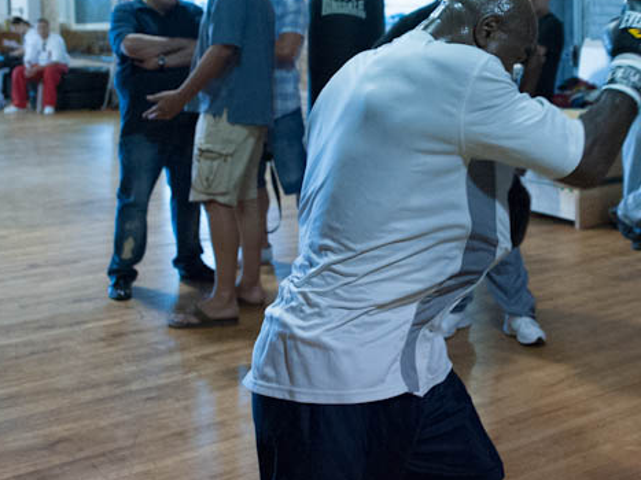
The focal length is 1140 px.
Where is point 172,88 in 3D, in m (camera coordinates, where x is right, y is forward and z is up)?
(-0.64, 5.01, 0.66)

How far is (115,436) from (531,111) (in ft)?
7.14

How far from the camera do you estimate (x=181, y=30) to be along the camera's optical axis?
5.04 metres

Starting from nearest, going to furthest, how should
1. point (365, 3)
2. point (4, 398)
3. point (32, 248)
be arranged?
1. point (4, 398)
2. point (365, 3)
3. point (32, 248)

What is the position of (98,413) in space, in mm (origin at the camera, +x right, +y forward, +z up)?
(-714, 3746, -561)

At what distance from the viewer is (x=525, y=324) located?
4.39 m

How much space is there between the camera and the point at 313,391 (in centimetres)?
181

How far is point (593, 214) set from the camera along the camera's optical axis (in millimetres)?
6638

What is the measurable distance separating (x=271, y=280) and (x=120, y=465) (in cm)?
219

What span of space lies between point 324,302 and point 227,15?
9.32ft

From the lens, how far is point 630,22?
80.8 inches

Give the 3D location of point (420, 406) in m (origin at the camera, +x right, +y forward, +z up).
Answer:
(0.17, 1.89, -0.28)

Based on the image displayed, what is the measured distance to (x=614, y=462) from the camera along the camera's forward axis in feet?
10.6

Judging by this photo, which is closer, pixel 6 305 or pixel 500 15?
pixel 500 15

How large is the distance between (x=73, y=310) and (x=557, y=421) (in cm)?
234

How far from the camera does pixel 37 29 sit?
14.8 meters

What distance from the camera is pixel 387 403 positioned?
1.84 m

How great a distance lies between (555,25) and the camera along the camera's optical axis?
626 cm

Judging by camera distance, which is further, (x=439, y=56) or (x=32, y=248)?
(x=32, y=248)

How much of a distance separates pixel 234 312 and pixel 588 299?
1.58 m

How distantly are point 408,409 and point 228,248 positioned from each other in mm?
2849

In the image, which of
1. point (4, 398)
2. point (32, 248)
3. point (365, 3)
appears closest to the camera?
point (4, 398)

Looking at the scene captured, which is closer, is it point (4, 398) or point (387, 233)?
point (387, 233)
